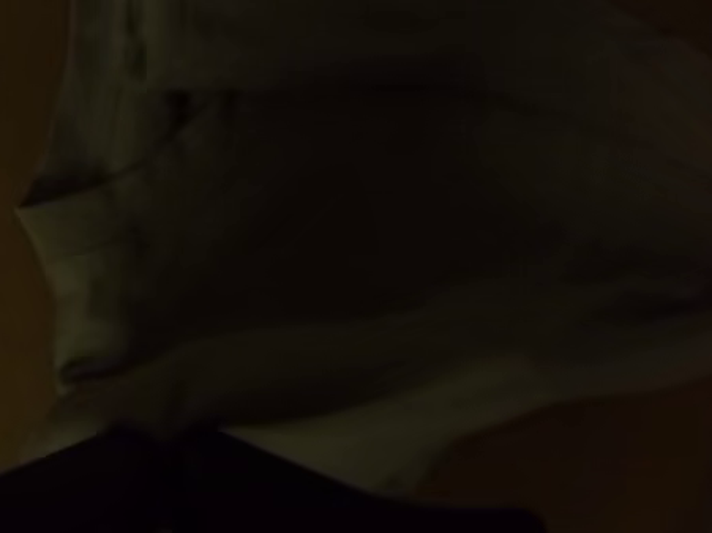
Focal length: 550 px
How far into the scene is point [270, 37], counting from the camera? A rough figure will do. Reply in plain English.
Approximately 179 millimeters.
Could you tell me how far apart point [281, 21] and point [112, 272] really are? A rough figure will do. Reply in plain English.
106 millimeters or so.
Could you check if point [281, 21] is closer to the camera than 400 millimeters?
Yes.
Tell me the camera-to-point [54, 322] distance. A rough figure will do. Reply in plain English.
The camera is 176 millimeters from point [54, 322].
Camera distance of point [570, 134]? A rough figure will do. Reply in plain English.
Somewhere near 244 millimeters.
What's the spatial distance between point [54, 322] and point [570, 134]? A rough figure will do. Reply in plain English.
~240 millimeters
